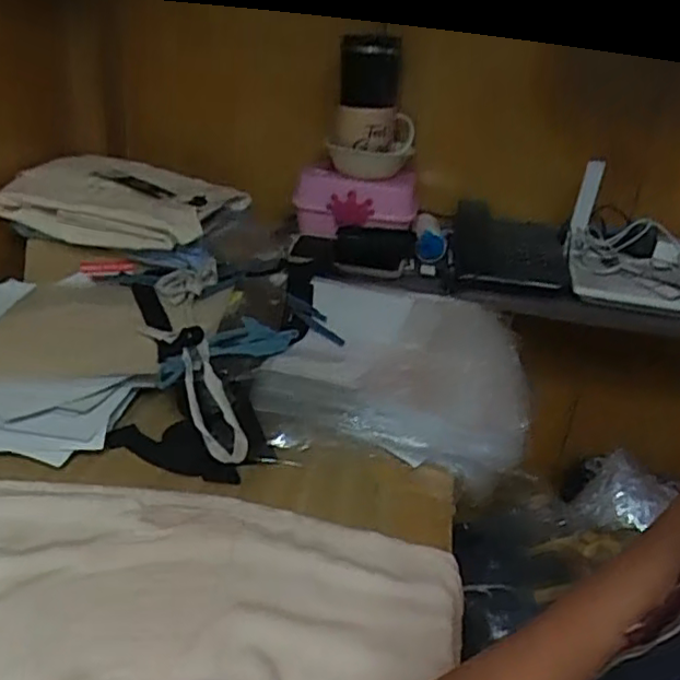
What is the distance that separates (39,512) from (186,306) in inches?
12.13

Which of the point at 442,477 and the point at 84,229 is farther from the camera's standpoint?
the point at 84,229

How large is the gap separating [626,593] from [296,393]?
1.441ft

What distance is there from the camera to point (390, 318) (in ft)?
2.613

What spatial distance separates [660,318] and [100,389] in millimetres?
703

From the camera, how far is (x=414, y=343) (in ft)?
2.488

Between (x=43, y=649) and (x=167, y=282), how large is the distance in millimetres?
479

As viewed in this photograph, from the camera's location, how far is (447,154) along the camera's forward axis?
982mm

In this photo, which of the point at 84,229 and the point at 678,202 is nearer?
the point at 84,229

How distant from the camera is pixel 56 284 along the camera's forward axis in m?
0.887

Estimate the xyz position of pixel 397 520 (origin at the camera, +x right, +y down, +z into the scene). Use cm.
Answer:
(5.0, 15.8, 59.4)

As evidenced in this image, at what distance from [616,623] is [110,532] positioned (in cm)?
40.0

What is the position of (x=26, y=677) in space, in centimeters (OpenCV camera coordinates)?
(-19.9, 21.4, 43.1)

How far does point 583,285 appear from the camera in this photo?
0.894m

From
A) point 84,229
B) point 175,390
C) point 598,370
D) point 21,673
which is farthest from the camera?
point 598,370

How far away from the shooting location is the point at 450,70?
881mm

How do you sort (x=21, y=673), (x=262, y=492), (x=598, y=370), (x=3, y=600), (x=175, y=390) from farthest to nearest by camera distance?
(x=598, y=370) > (x=175, y=390) > (x=262, y=492) > (x=3, y=600) > (x=21, y=673)

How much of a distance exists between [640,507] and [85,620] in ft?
2.670

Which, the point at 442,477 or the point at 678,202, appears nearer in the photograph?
the point at 442,477

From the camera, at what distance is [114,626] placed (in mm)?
470

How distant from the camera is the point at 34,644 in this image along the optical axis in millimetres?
450

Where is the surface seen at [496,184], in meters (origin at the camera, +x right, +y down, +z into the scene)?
(0.241, -0.239, 1.042)

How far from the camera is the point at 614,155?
3.144 feet
